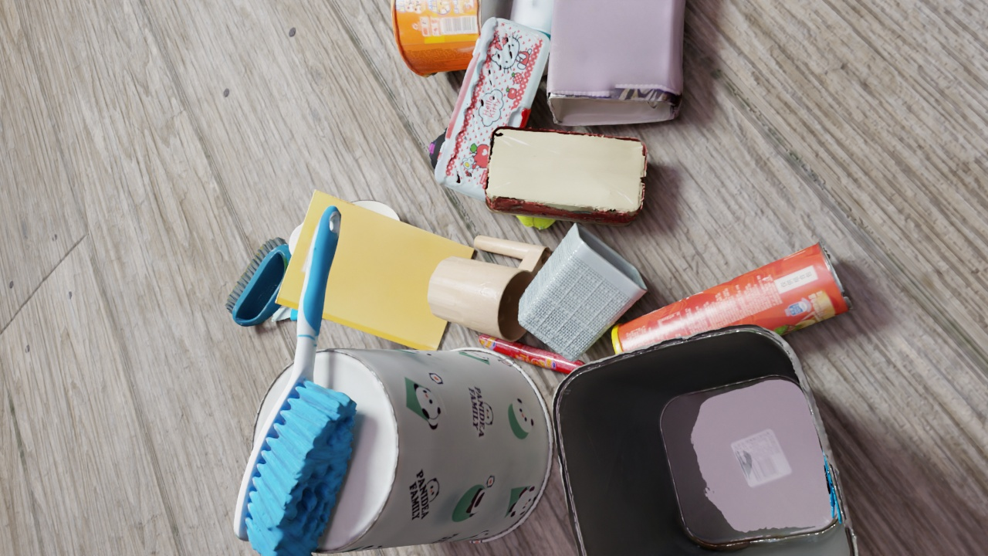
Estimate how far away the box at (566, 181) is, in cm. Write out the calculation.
Opposite edges: (487, 169), (645, 183)
Actual span ≈ 17.0 cm
Span in pixels = √((645 - 487)² + (183 - 169)²) = 159 px
Focal length ≈ 710 px
Distance from the camera = focal length · actual span / span in pixels = 710 · 17.0 / 159 = 75.9 cm
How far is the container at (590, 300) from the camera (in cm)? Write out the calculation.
Opposite edges: (615, 250), (543, 343)
Actual span ≈ 12.4 cm
Span in pixels = √((615 - 543)² + (343 - 250)²) = 118 px
Distance from the camera = focal length · actual span / span in pixels = 710 · 12.4 / 118 = 74.6 cm
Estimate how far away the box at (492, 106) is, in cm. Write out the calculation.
Opposite edges: (522, 25), (461, 192)
Actual span ≈ 20.5 cm
Span in pixels = √((522 - 461)² + (192 - 25)²) = 178 px
Distance from the camera = focal length · actual span / span in pixels = 710 · 20.5 / 178 = 81.8 cm
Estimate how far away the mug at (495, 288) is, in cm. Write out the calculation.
Opposite edges: (427, 300), (526, 331)
Actual span ≈ 12.2 cm
Span in pixels = √((526 - 427)² + (331 - 300)²) = 104 px
Distance from the camera = focal length · actual span / span in pixels = 710 · 12.2 / 104 = 83.3 cm
